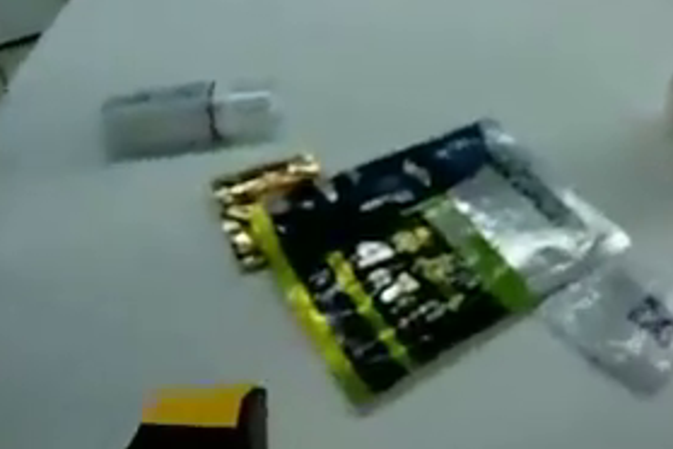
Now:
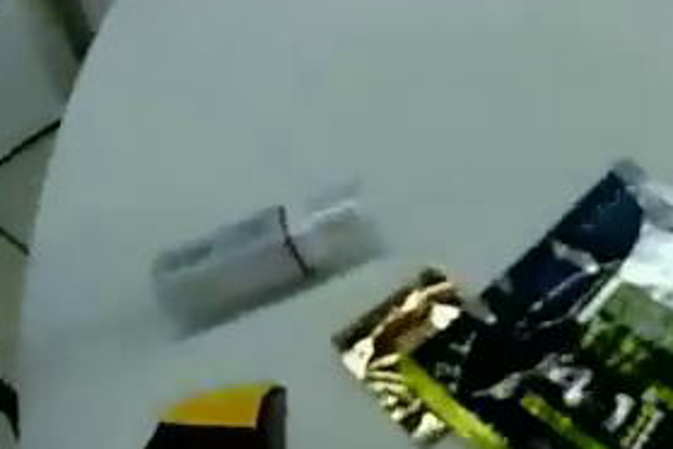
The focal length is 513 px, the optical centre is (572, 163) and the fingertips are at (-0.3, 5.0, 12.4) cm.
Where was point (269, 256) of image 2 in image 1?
[192, 116]
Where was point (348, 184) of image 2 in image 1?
[267, 79]
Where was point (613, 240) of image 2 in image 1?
[455, 170]
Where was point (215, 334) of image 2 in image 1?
[133, 165]
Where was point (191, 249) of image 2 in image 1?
[134, 96]
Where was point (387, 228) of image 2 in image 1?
[287, 123]
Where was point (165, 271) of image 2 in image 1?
[111, 107]
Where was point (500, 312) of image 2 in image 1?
[341, 194]
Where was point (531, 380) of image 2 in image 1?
[342, 247]
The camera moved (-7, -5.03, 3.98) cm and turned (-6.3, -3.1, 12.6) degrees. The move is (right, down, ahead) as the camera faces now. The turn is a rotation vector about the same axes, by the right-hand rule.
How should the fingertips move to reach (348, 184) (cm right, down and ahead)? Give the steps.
Match in image 1: (267, 79)
Lens distortion: large, but it mostly cancels out here
Without the rotation = (267, 79) rotated by (6.3, 3.1, -12.6) degrees = (282, 89)
Shift in y = 89 - 184 = -95 px
Pixels from centre = 89 - 163 = -74 px
Depth = (focal length * move down - pixels from centre * move ahead) / shift = (513 * (-5.03) - (-74) * 3.98) / (-95) = (-2580.39 - (-294.52)) / (-95) = -2285.87 / (-95) = 24.1 cm
Right of the camera: about -11.3 cm
Down from the camera: about 1.1 cm
Offset = (right, down, depth) - fingertips = (-11.3, 1.1, 24.1) - (-0.3, 5.0, 12.4) = (-11.0, -3.9, 11.7) cm
Would closing now pinch that exact spot? no
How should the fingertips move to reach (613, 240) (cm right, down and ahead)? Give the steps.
Match in image 1: (455, 170)
Lens distortion: small
Without the rotation = (455, 170) rotated by (6.3, 3.1, -12.6) degrees = (482, 136)
Shift in x = 482 - 613 = -131 px
Pixels from centre = 482 - 572 = -90 px
Depth = (focal length * move right - pixels from centre * move ahead) / shift = (513 * (-7) - (-90) * 3.98) / (-131) = (-3591 - (-358.2)) / (-131) = -3232.8 / (-131) = 24.7 cm
Right of the camera = (x - centre x) * depth / focal length = (613 - 572) * 24.7 / 513 = 2.0 cm
Down from the camera = (y - centre y) * depth / focal length = (240 - 163) * 24.7 / 513 = 3.7 cm
Offset = (right, down, depth) - fingertips = (2.0, 3.7, 24.7) - (-0.3, 5.0, 12.4) = (2.3, -1.3, 12.3) cm
Would closing now pinch that exact spot? no
